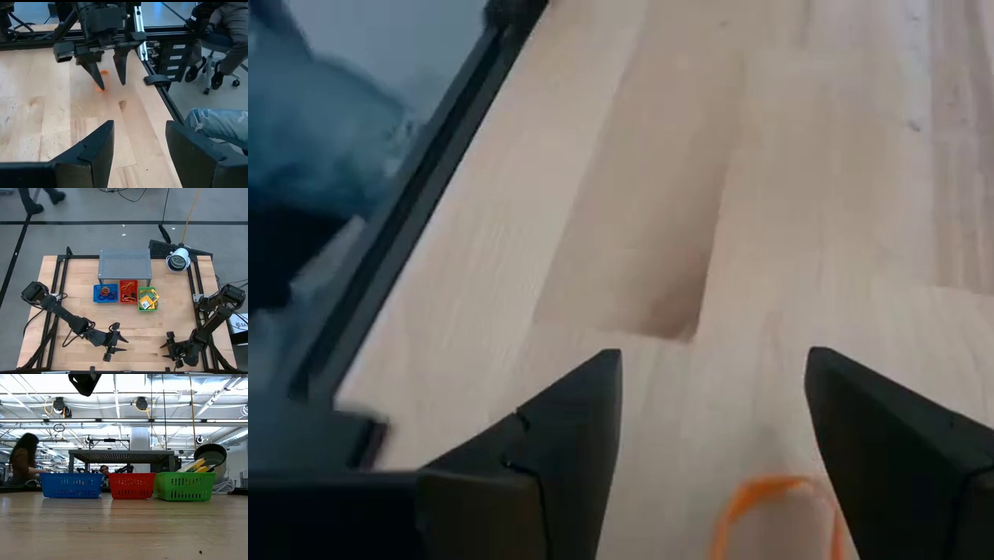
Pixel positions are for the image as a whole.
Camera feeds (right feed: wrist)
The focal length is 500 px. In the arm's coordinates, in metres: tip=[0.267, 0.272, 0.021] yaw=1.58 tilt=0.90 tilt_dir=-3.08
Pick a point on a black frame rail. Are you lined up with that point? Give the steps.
Black frame rail: pixel (399, 234)
Where the gripper would land if lowered straight down: (711, 407)
Gap right in the picture ≈ -0.098 m
Gap up in the picture ≈ 0.057 m
Picture right, in the arm's axes = (cos(yaw), sin(yaw)) = (cos(1.58), sin(1.58)) = (-0.009, 1.000)
Picture up, in the arm's axes = (-sin(yaw), cos(yaw)) = (-1.000, -0.009)
Move = gap right * picture right + gap up * picture up = -0.098 * (-0.009, 1.000) + 0.057 * (-1.000, -0.009) = (-0.056, -0.099) m
Target = tip + move = (0.267, 0.272) + (-0.056, -0.099) = (0.211, 0.173) m
Length of the move = sqrt((-0.056)^2 + (-0.099)^2) = 0.114 m
Lined up (within 0.02 m)? 0.114 >= 0.02, so no
